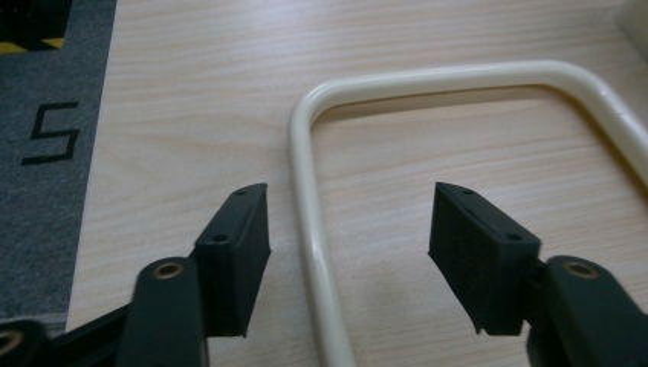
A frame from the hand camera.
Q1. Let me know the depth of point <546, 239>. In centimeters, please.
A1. 13.7cm

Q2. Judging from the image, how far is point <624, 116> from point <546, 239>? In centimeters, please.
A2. 7.3cm

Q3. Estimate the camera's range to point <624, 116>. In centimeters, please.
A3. 15.2cm

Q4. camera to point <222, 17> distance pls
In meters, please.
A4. 0.189m

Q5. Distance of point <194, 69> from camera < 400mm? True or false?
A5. true

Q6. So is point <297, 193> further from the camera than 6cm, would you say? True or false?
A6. true

